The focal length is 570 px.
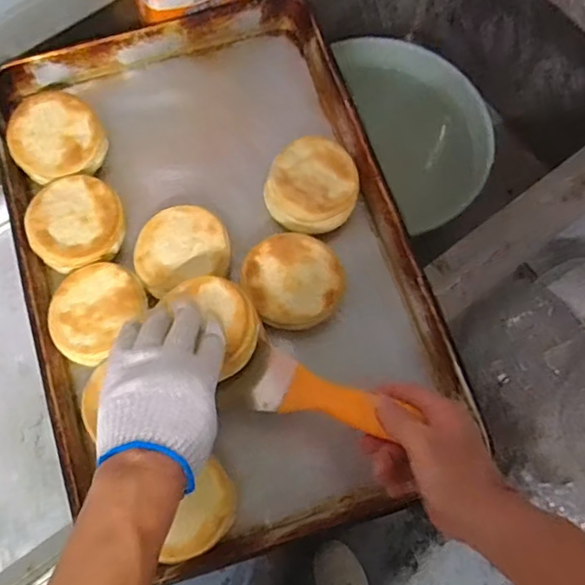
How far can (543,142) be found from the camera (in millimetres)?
1041

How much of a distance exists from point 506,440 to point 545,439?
148mm

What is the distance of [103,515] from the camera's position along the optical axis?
33.8cm

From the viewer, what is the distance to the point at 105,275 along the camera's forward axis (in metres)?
0.591

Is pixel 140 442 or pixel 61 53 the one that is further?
pixel 61 53

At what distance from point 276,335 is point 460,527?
0.908 feet

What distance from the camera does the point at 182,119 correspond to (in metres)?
0.723

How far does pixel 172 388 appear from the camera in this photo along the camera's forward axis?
1.393 ft

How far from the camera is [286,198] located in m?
0.631

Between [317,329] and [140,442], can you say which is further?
[317,329]

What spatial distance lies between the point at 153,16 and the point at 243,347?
45.3 cm

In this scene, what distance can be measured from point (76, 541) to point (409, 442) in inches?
9.90

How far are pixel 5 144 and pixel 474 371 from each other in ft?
3.978

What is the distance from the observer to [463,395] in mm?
585

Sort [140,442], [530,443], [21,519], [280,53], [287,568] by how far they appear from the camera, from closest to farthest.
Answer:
[140,442] < [21,519] < [280,53] < [287,568] < [530,443]

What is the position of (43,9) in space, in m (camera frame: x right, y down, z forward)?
(-0.319, -0.357, 0.710)

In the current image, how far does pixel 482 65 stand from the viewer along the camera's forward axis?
106.0 centimetres

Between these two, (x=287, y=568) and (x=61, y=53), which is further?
(x=287, y=568)

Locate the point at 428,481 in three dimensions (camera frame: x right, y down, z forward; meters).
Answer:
(0.100, 0.143, 0.430)

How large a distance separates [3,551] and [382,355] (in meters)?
0.465

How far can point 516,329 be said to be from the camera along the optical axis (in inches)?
60.61

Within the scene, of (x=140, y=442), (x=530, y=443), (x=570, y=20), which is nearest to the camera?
(x=140, y=442)

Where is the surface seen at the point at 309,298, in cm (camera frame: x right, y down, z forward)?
(1.4, 0.7, 59.2)
